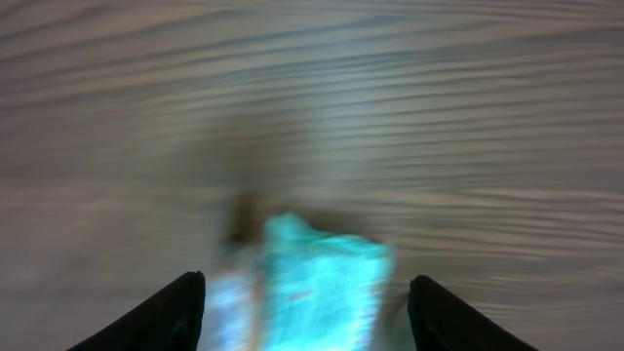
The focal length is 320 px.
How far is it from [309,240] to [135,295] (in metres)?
0.133

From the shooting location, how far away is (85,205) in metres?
0.214

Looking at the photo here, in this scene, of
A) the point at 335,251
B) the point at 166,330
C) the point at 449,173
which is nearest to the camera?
the point at 166,330

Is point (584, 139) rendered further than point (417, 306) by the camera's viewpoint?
Yes

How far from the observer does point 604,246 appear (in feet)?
0.796

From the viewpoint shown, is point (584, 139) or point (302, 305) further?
point (584, 139)

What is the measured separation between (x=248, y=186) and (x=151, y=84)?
0.093 m

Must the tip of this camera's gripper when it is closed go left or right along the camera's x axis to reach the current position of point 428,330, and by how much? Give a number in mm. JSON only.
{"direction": "right", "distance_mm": 31}

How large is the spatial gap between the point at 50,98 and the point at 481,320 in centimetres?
26.1

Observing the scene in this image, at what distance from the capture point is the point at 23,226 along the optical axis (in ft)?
0.700

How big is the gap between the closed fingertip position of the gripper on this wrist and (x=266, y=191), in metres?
0.132

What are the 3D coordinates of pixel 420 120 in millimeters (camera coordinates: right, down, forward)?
(78, -38, 222)

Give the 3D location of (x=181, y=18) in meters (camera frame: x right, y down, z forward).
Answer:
(-0.083, -0.102, 0.204)

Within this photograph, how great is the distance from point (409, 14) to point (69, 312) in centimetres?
31.6

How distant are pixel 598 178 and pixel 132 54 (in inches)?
13.54

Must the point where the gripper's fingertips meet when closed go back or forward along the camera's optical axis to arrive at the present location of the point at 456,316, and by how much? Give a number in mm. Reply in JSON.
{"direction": "back", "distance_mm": 28}

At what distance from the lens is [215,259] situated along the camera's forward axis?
0.737 ft

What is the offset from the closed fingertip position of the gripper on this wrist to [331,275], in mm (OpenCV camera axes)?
(15, 30, 109)

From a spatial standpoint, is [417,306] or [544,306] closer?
[417,306]

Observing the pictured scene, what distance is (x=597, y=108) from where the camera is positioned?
228 millimetres

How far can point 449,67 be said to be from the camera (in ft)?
0.716

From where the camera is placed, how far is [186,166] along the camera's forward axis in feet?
0.707

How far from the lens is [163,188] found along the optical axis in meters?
0.216

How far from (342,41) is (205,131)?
111 mm

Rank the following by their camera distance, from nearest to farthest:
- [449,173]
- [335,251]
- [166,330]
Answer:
[166,330] → [335,251] → [449,173]

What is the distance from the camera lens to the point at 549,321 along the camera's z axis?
248 mm

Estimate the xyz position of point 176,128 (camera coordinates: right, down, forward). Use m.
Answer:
(-0.089, -0.031, 0.212)
